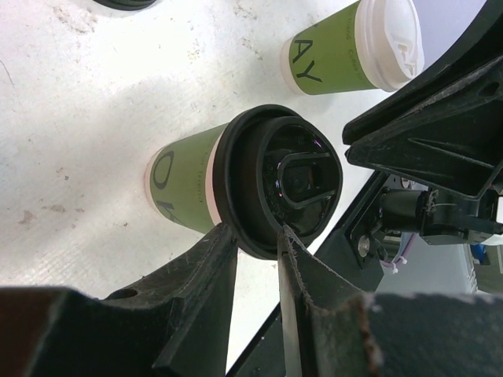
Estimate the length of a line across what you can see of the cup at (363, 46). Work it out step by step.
True size ≈ 13.4 cm
Endpoints: (281, 49), (421, 44)
Size in the image = √((421 - 281)² + (49 - 44)²) = 140 px
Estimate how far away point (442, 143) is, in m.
0.20
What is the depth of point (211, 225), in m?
0.19
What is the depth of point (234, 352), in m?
0.32
